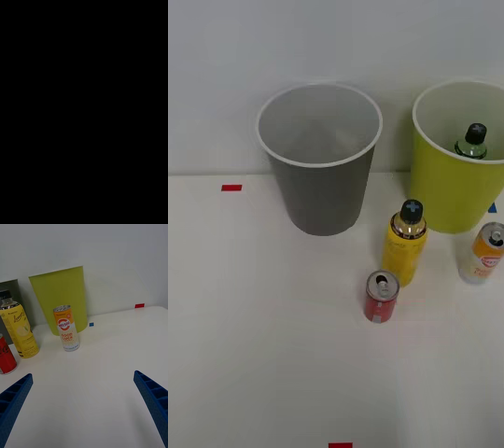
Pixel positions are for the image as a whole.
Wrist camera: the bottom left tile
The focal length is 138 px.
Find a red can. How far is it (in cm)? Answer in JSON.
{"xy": [5, 355], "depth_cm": 36.4}
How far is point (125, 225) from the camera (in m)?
0.502
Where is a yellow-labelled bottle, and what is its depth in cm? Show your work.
Position in the image: (18, 330)
Edges: (6, 328), (27, 318)
Span in the image = sqrt((27 - 6)^2 + (328 - 318)^2) = 23 px
True span ≈ 6.4 cm
Depth = focal length * true span / span in the image = 138 * 6.4 / 23 = 38.4 cm
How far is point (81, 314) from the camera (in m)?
0.524
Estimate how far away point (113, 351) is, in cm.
38.9
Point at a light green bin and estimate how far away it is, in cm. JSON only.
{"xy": [61, 295], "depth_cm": 45.2}
